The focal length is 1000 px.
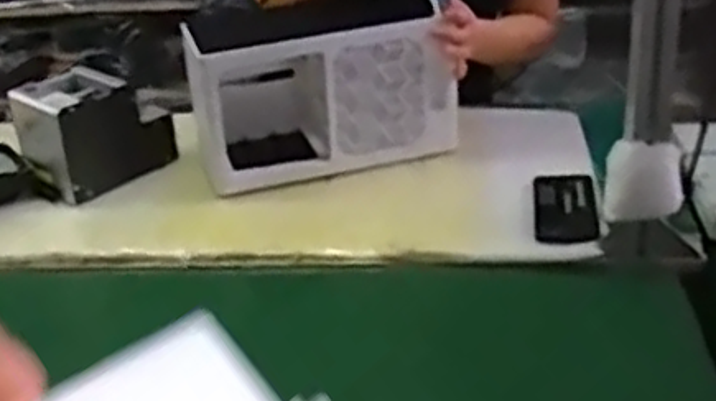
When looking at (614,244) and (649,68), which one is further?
(614,244)

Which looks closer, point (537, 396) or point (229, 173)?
point (537, 396)

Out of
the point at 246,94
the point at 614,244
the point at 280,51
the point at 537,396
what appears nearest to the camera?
the point at 537,396

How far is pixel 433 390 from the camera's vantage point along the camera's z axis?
107.5 centimetres

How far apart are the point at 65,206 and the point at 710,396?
0.860 m

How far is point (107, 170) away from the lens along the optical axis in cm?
142.3

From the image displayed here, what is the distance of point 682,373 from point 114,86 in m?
0.840

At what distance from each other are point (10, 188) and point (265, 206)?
0.380 m

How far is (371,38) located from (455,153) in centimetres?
22.7

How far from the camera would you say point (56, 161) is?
1386mm

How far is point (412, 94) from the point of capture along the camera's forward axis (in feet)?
4.553

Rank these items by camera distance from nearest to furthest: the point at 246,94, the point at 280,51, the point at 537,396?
1. the point at 537,396
2. the point at 280,51
3. the point at 246,94

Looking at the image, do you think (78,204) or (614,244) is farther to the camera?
(78,204)

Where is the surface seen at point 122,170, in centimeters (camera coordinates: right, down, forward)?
(-34.0, -4.4, 143.7)

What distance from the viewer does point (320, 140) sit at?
1448 millimetres

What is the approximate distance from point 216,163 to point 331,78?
195 millimetres

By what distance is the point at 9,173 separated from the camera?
56.17 inches

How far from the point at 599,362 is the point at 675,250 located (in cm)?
21.5

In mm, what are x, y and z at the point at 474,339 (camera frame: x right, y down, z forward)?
(126, 150, 1093)

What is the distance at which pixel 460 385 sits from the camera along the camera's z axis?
1.075 m

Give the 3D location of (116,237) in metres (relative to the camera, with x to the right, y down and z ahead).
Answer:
(-0.306, 0.047, 1.260)

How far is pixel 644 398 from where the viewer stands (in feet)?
3.433

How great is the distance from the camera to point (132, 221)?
1269 millimetres
